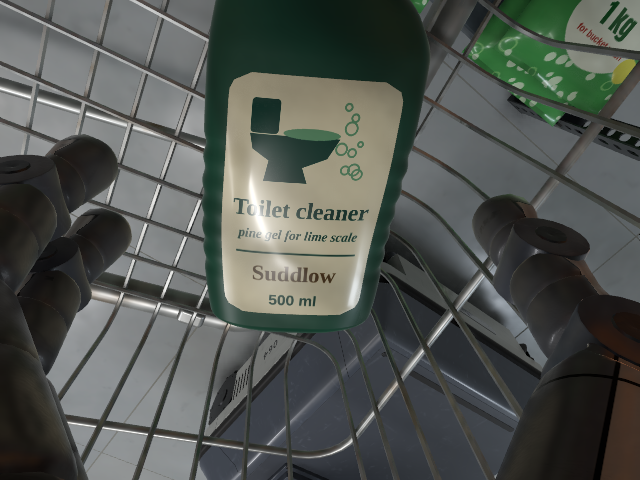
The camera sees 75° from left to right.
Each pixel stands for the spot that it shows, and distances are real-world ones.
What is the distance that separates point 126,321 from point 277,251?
82.6 centimetres

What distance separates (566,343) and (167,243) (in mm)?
800

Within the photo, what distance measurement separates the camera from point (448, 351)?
652mm

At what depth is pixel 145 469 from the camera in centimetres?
111.4

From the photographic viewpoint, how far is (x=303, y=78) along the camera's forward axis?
149 millimetres

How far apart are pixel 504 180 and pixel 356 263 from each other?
2.227 ft

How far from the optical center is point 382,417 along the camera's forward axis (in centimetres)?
67.5

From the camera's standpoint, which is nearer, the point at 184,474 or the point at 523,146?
the point at 523,146

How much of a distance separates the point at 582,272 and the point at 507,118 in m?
0.71

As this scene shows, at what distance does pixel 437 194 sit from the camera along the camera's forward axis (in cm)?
77.9

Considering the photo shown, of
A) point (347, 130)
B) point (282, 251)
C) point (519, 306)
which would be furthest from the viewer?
point (282, 251)

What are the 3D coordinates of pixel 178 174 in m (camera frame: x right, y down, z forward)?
(-0.252, -0.117, 0.743)

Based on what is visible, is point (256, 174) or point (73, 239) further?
point (256, 174)

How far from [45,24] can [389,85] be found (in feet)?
0.51

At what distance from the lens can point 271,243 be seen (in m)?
0.18

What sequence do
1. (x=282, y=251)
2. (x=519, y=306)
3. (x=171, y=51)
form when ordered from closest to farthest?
(x=519, y=306) → (x=282, y=251) → (x=171, y=51)

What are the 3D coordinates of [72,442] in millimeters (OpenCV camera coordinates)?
(-42, 35, 71)

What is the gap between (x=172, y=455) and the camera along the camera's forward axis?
109.2cm

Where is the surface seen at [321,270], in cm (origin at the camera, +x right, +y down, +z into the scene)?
(0.1, 1.4, 18.6)

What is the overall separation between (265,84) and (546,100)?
11.9cm

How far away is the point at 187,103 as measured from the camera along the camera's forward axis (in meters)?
0.21

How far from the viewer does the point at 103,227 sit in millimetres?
120

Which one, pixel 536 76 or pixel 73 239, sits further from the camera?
pixel 536 76
